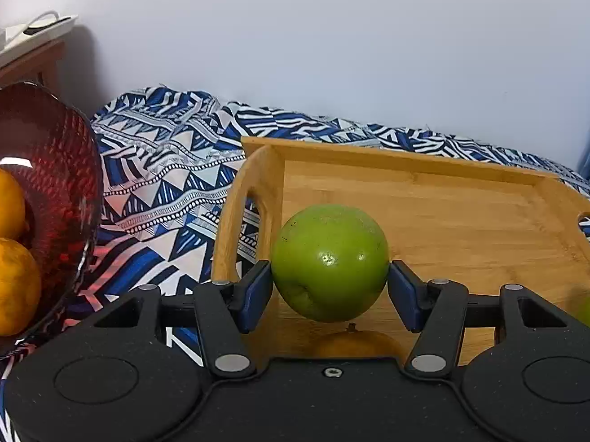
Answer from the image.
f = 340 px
- Which side edge of the image, left or right, would the wooden tray at (485, 227) reach first if pushed sideways along the shortest route out?
A. right
B. left
- A. right
- If you had to point to where the wooden tray at (485, 227) isn't, would you point right or left of centre?
A. left
B. right
- A. left
